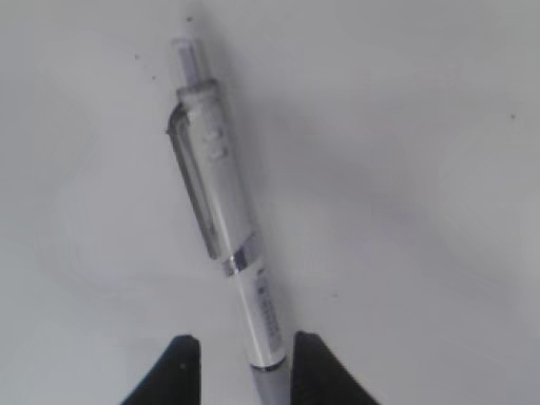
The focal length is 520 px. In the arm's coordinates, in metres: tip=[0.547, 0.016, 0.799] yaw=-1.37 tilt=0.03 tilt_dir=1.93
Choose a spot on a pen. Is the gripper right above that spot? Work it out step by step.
Pen: at (201, 142)
Where the gripper would land: (248, 310)
Error right in the picture ~ -0.013 m
Error up in the picture ~ 0.048 m
Picture right, in the arm's axes = (cos(yaw), sin(yaw)) = (cos(-1.37), sin(-1.37)) = (0.199, -0.980)
Picture up, in the arm's axes = (-sin(yaw), cos(yaw)) = (0.980, 0.199)
Move = error right * picture right + error up * picture up = -0.013 * (0.199, -0.980) + 0.048 * (0.980, 0.199) = (0.044, 0.022) m
Goal = tip + move = (0.547, 0.016) + (0.044, 0.022) = (0.591, 0.038) m
Length of the move = sqrt(0.044**2 + 0.022**2) = 0.049 m
Lined up (within 0.02 m)? 0.049 >= 0.02, so no
